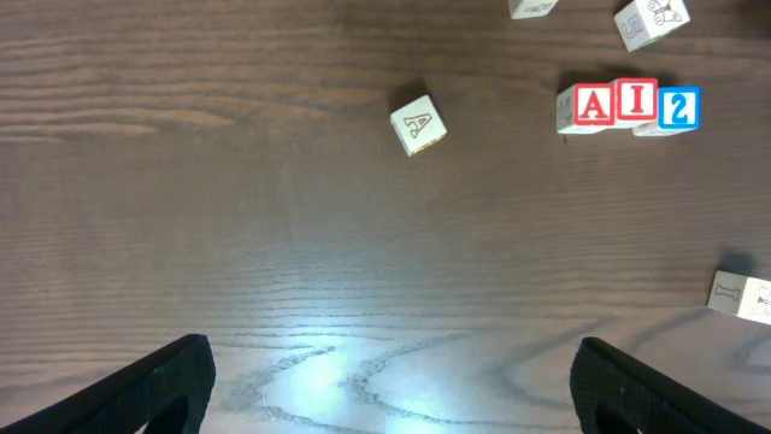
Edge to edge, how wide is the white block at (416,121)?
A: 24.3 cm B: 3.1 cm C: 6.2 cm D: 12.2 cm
B: 3.1 cm

